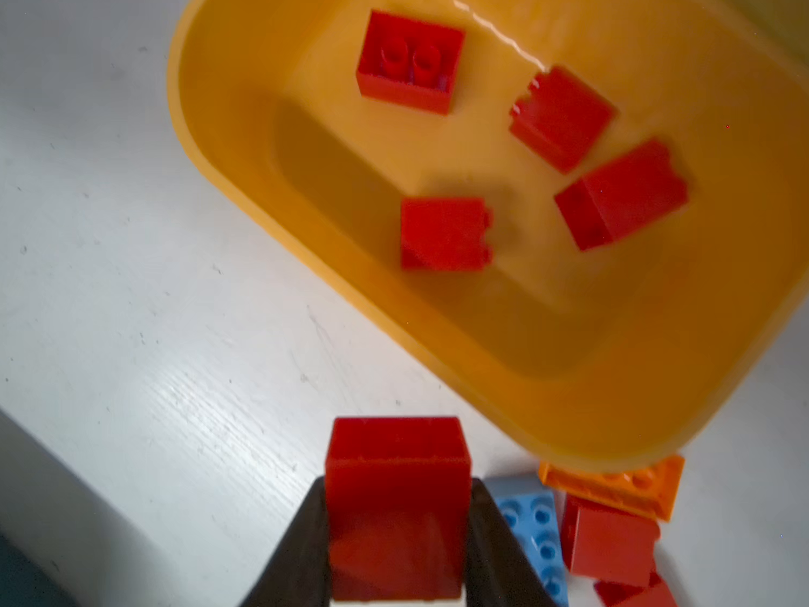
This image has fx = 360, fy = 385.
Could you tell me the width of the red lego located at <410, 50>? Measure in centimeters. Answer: 4.7 centimeters
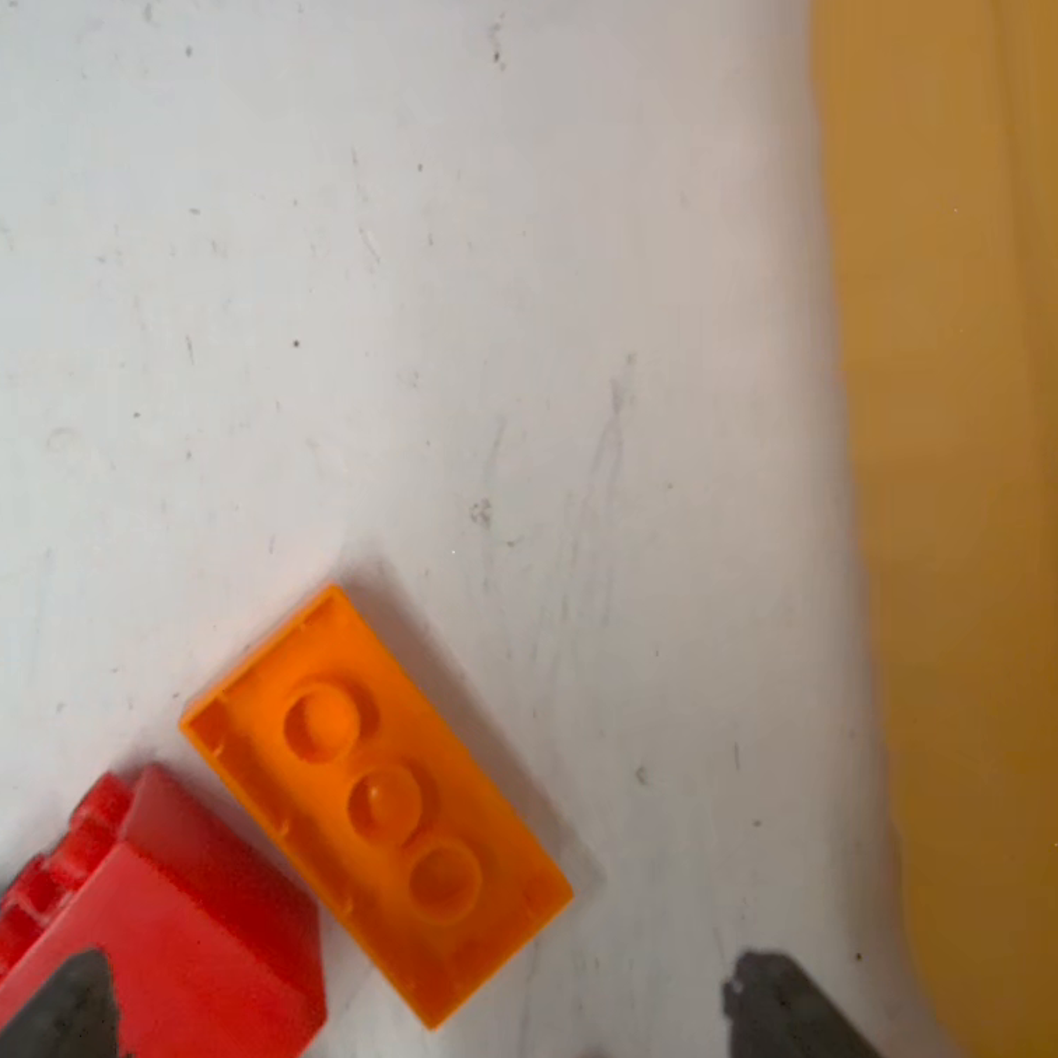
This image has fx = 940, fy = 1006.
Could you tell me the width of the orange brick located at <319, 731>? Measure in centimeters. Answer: 3.2 centimeters
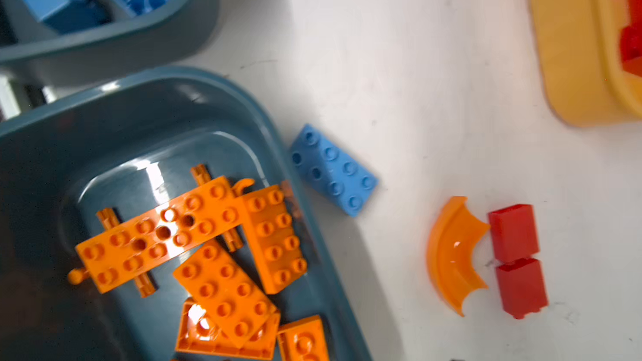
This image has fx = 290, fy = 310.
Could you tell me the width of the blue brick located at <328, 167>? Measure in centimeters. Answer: 3.2 centimeters
